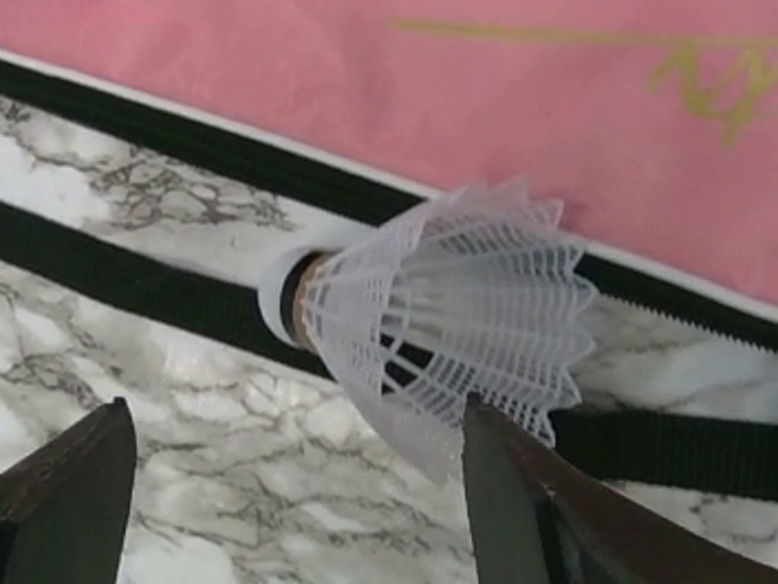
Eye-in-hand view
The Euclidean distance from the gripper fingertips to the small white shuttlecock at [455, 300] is 0.075 meters.
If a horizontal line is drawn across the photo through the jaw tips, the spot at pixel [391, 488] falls below it.
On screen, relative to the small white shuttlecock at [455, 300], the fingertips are lower.
